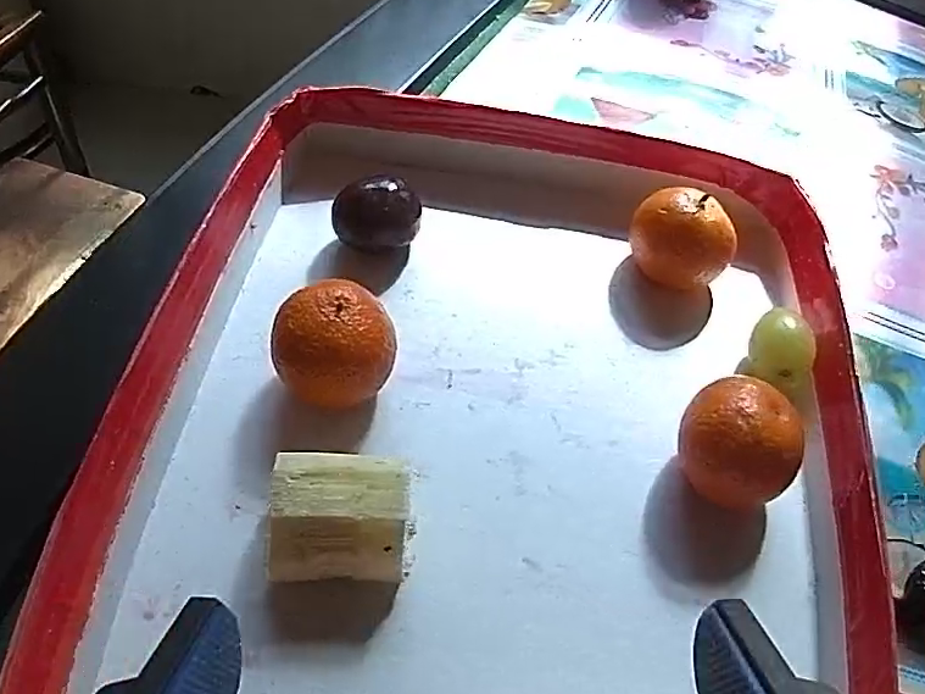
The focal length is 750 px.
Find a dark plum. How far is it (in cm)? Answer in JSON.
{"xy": [375, 210], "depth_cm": 24.3}
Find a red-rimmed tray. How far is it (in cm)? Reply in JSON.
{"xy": [117, 464], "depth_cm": 18.6}
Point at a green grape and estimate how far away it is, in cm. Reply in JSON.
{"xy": [781, 342], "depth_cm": 22.8}
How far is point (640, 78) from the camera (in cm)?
35.8
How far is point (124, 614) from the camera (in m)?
0.182
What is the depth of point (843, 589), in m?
0.187
